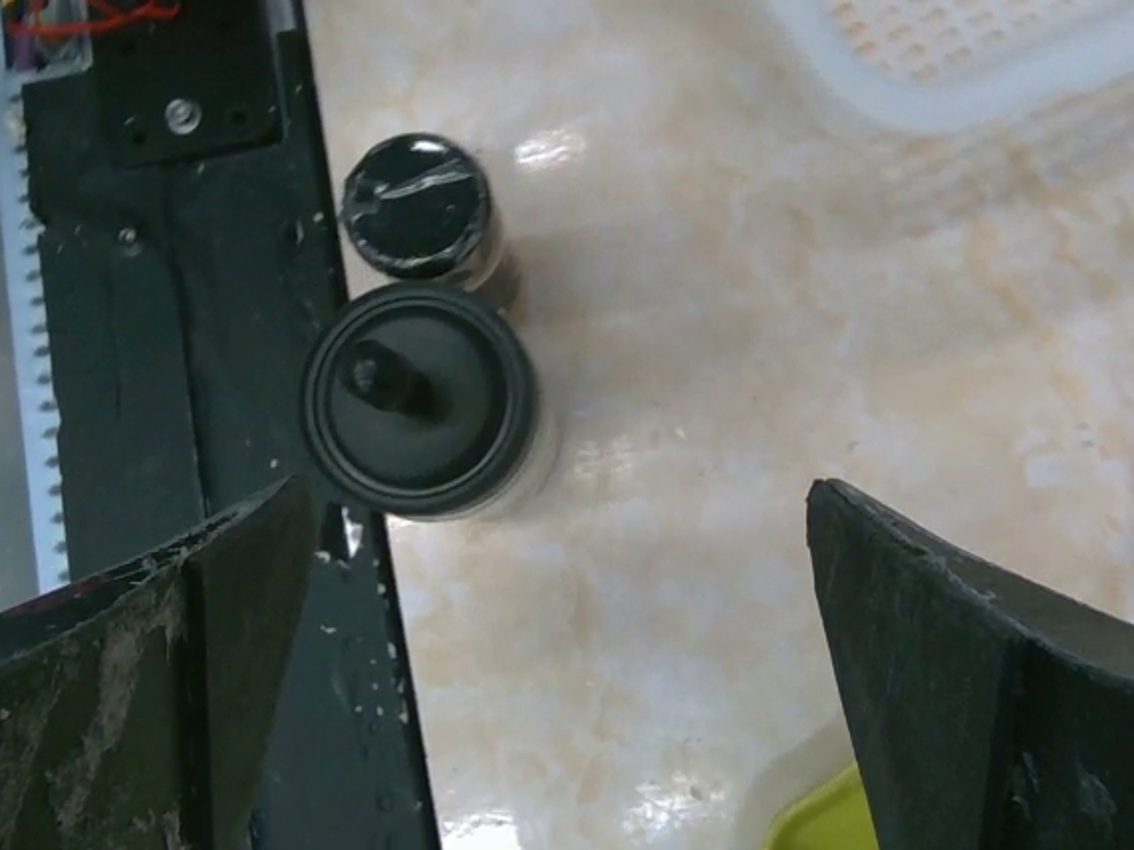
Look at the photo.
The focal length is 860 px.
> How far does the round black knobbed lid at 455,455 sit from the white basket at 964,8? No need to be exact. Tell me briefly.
Somewhere around 0.28 meters.
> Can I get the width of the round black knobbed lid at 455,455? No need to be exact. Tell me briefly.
Around 0.06 meters, I'd say.
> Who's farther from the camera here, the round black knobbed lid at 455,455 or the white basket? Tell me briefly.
The white basket, I'd say.
